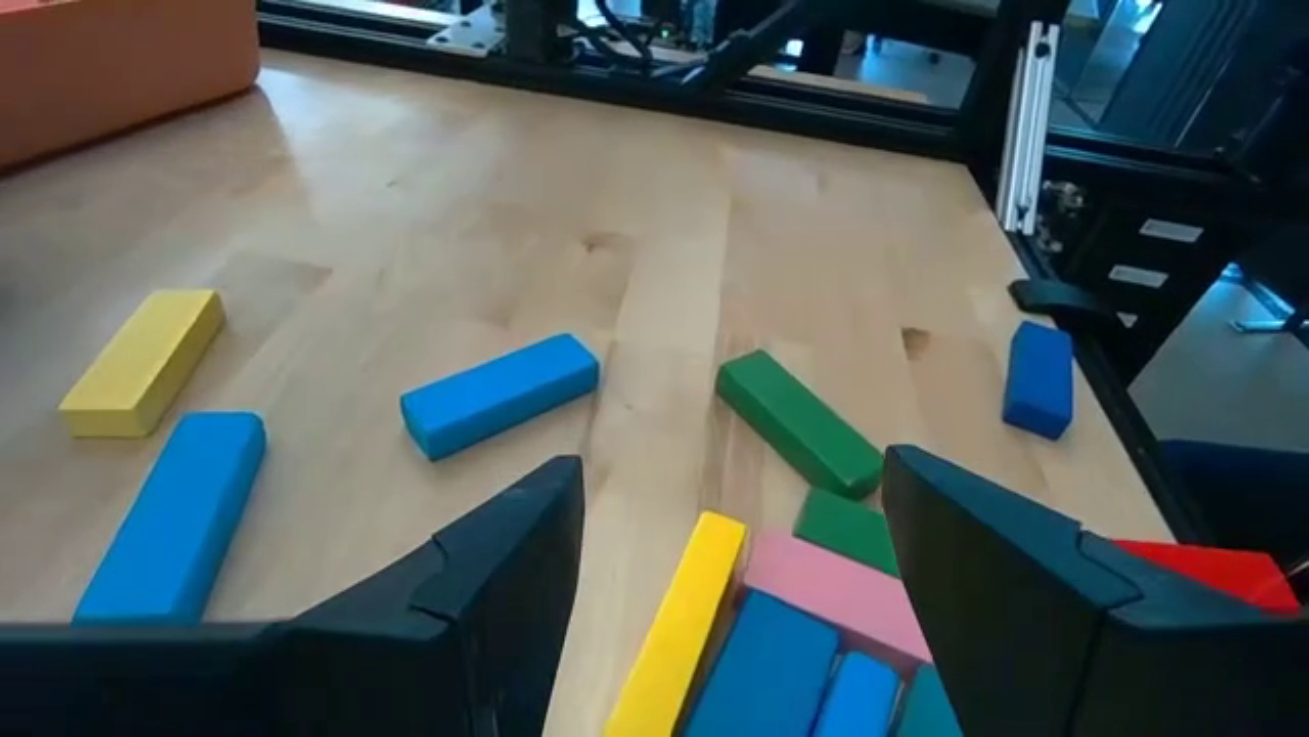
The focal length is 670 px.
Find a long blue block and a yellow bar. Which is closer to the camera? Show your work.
Long blue block: at (1037, 385), depth ≈ 29.3 cm
Yellow bar: at (115, 402), depth ≈ 22.3 cm
Comparison: 22.3 < 29.3
Closer: yellow bar
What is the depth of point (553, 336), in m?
0.28
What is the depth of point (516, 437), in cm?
25.1
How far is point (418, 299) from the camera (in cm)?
30.7
